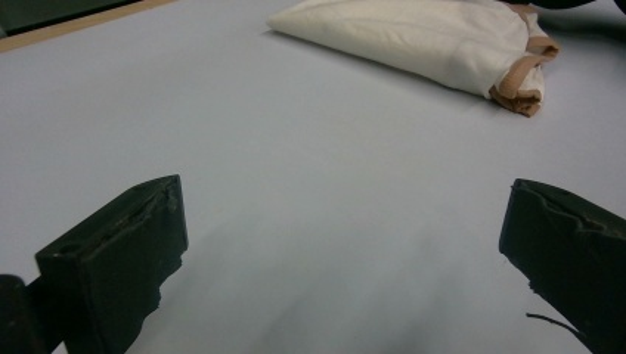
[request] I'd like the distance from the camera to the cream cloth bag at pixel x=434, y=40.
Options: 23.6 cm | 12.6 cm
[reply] 23.6 cm
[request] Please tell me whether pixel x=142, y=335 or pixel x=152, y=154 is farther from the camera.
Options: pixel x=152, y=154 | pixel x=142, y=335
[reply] pixel x=152, y=154
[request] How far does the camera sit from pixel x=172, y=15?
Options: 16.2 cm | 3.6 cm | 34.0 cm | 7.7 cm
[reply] 34.0 cm
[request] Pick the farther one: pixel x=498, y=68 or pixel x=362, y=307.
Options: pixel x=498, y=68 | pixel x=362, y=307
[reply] pixel x=498, y=68
